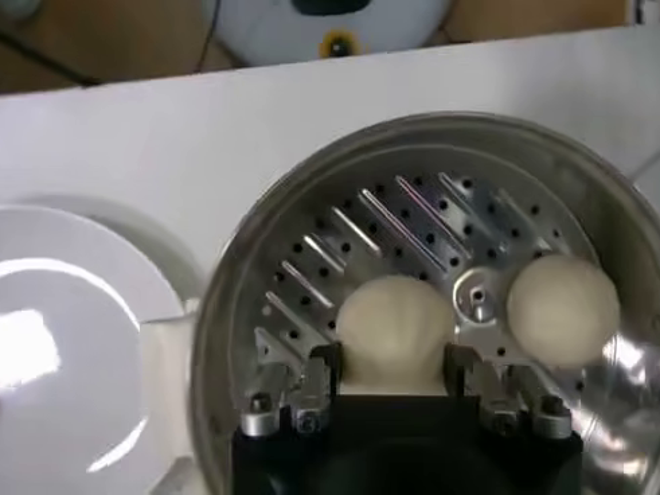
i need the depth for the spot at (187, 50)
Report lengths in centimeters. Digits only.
118.1
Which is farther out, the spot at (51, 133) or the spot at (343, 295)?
spot at (51, 133)
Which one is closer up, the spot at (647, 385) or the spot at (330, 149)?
spot at (330, 149)
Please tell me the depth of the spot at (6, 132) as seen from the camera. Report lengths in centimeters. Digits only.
44.6
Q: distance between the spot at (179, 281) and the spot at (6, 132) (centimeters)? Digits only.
21.3
